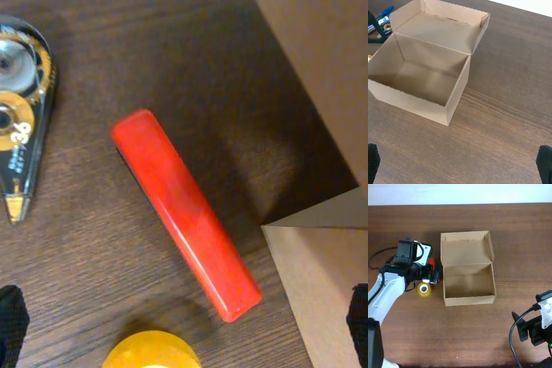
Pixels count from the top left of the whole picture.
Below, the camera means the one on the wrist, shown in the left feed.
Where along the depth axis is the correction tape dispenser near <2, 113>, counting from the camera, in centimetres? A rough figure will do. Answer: 16
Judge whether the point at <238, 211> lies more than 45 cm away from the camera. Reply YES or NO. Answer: NO
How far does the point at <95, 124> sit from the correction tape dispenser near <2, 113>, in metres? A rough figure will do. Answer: 0.04
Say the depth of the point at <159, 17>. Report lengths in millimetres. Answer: 188
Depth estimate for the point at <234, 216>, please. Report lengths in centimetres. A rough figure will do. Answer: 18
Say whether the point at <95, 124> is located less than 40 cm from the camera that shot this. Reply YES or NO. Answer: YES
